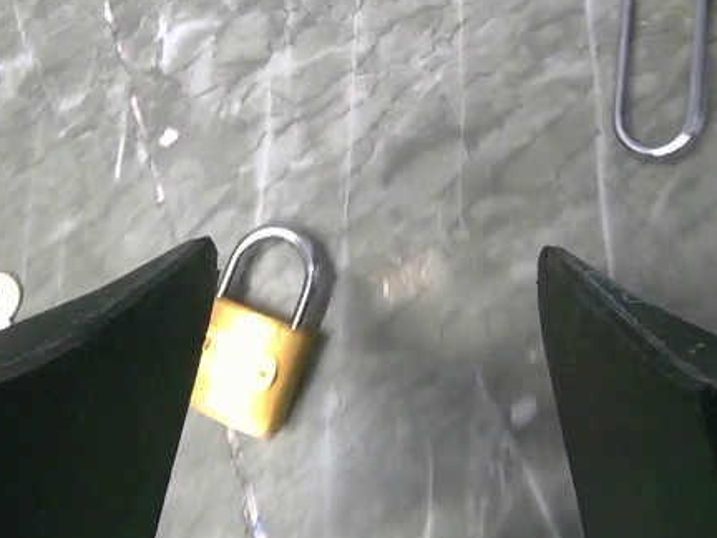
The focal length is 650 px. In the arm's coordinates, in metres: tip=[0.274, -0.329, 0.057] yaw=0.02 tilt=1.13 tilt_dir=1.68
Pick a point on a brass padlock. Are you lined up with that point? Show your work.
Brass padlock: pixel (258, 356)
Going straight down, the gripper lands at: (409, 277)
Gap right in the image ≈ -0.042 m
Gap up in the image ≈ -0.023 m
Image right, in the arm's axes = (cos(yaw), sin(yaw)) = (cos(0.02), sin(0.02)) = (1.000, 0.020)
Image up, in the arm's axes = (-sin(yaw), cos(yaw)) = (-0.020, 1.000)
Move = gap right × image right + gap up × image up = -0.042 × (1.000, 0.020) + (-0.023) × (-0.020, 1.000) = (-0.042, -0.024) m
New position = tip + move = (0.274, -0.329) + (-0.042, -0.024) = (0.232, -0.353) m
Length of the move = √((-0.042)² + (-0.024)²) = 0.048 m
Lined up (within 0.02 m)? 0.048 ≥ 0.02, so no
